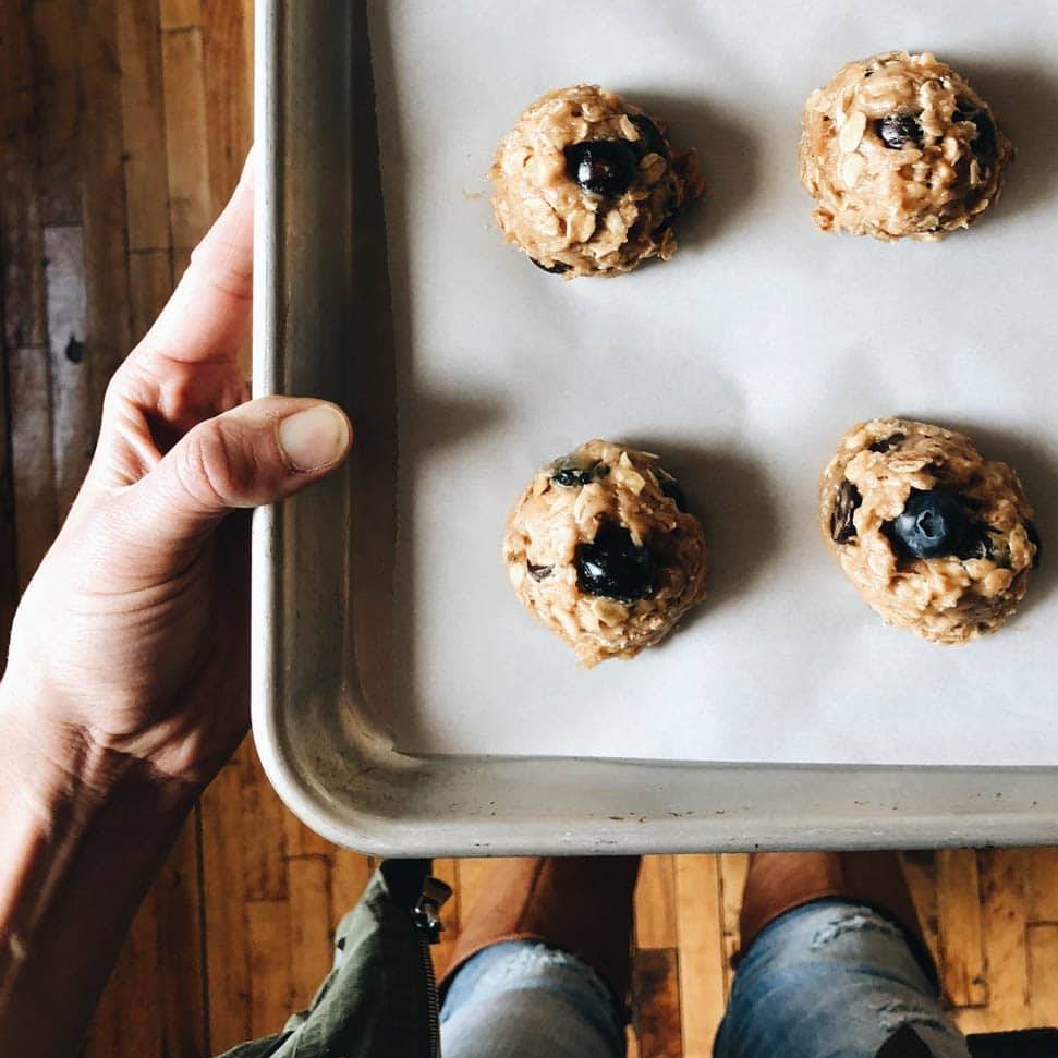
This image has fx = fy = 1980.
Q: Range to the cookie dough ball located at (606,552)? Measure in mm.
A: 408 mm
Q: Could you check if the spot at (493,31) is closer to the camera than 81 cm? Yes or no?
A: yes
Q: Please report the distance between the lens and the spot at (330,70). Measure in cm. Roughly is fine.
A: 44 cm
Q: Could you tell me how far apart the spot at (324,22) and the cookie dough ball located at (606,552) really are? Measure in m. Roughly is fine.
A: 0.13 m
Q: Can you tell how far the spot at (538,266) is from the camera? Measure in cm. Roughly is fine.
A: 43 cm
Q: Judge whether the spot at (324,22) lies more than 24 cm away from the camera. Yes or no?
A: yes
